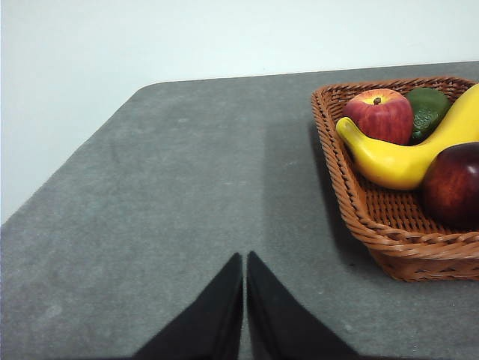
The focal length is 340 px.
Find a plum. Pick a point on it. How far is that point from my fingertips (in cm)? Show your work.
Where the fingertips would meet: pixel (247, 262), depth ≈ 12.3 cm
Plum: pixel (453, 184), depth ≈ 25.2 cm
Ahead = object depth - fingertip depth = 25.2 - 12.3 = 12.9 cm
Right of the fingertips ≈ 15.2 cm
Down from the fingertips ≈ -2.7 cm
Straight-line distance = √(ahead² + right² + down²) = √(12.9² + 15.2² + (-2.7)²) = 20.1 cm
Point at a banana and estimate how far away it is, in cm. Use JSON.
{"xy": [408, 150], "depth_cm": 30.0}
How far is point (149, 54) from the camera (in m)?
0.694
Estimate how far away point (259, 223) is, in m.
0.314
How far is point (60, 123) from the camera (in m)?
0.781
